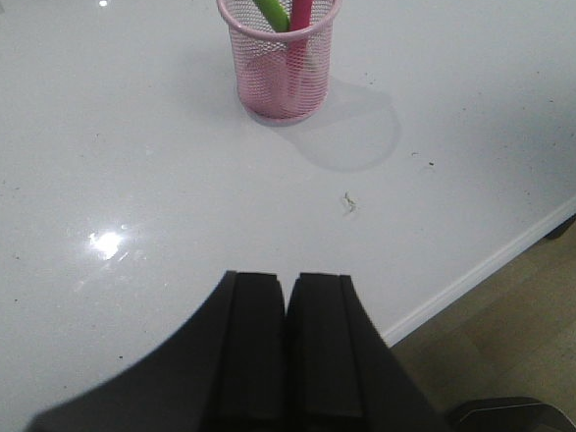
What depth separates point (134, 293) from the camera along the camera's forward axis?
0.342 metres

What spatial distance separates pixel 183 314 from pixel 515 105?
0.313m

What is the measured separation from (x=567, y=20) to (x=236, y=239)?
14.37 inches

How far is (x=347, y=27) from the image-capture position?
449 millimetres

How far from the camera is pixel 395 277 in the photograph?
34.0 cm

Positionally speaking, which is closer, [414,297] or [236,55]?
[414,297]

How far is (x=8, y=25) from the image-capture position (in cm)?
47.3

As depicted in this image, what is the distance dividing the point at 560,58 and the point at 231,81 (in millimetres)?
291

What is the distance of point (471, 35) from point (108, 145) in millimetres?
336

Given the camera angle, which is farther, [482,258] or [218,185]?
[218,185]

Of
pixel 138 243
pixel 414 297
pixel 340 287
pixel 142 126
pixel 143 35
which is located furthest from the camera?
pixel 143 35

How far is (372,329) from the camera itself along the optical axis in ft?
0.306

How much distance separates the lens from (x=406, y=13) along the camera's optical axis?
1.489 ft

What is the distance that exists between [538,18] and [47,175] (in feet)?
1.491

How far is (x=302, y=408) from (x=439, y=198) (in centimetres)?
31.8

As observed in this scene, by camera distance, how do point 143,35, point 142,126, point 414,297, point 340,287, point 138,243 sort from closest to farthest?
point 340,287, point 414,297, point 138,243, point 142,126, point 143,35

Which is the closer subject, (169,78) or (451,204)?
(451,204)

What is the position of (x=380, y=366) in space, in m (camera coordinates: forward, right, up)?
(0.082, 0.015, -0.025)

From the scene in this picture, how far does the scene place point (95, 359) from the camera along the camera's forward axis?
32.2cm

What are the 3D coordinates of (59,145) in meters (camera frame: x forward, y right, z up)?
(0.402, -0.191, 0.059)

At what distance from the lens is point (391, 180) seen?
37.5 centimetres

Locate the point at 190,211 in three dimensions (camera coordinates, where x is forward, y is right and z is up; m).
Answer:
(0.370, -0.075, 0.003)

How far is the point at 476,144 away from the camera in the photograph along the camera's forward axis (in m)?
0.386
